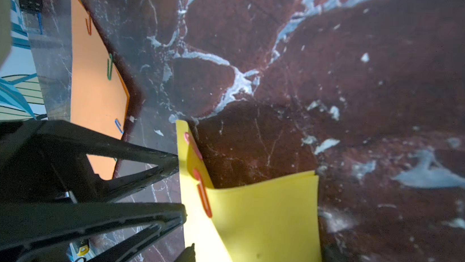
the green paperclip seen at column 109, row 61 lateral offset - left 147 mm
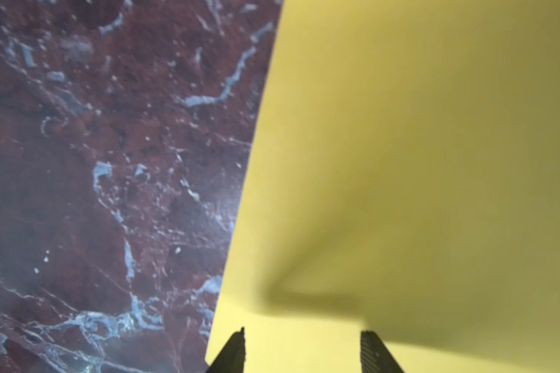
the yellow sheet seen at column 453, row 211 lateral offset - right 45 mm
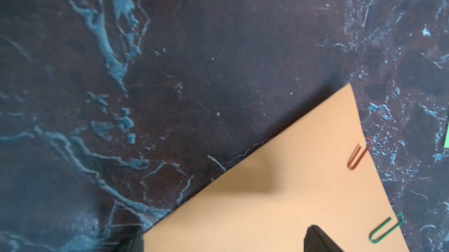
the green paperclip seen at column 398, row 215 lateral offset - right 126 mm
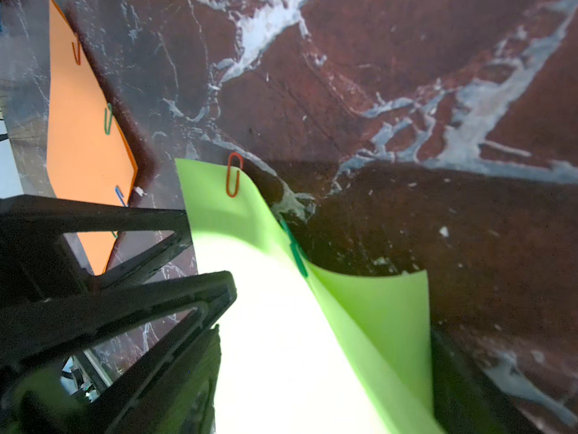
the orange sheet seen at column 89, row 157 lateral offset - left 198 mm
